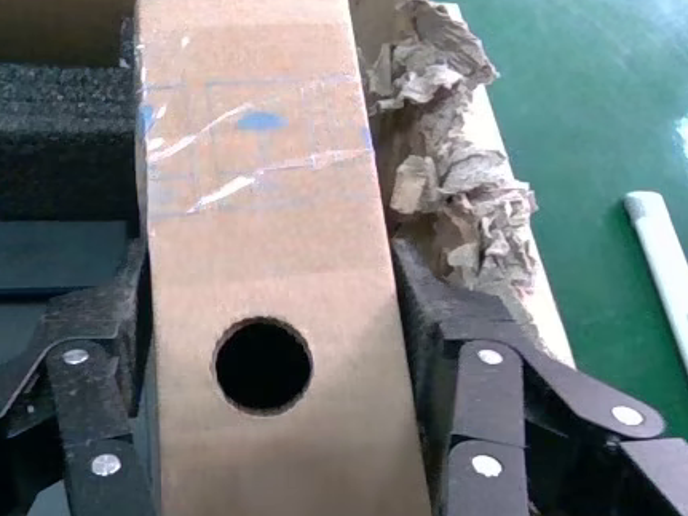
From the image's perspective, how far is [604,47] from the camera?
147.0cm

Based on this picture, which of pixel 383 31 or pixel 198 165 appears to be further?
pixel 383 31

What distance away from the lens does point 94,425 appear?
93 mm

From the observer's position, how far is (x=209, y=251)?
13.6 centimetres

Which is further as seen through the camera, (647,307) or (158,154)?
(647,307)

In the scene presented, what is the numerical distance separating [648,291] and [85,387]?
4.252 feet

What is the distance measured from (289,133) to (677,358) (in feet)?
4.058

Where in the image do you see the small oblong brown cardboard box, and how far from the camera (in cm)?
[260,264], 13.8 cm

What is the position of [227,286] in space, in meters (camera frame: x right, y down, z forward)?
(-0.023, 0.006, 0.135)

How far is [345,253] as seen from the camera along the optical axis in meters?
0.142

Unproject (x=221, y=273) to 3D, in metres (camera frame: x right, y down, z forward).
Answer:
(-0.025, 0.003, 0.135)

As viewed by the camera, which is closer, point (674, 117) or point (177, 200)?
point (177, 200)

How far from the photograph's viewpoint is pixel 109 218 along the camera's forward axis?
1.206ft

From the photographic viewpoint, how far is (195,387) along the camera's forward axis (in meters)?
0.127

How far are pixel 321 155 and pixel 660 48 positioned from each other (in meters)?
1.551

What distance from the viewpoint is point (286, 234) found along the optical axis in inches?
5.54

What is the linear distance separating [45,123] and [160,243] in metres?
0.203

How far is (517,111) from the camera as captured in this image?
1346 millimetres
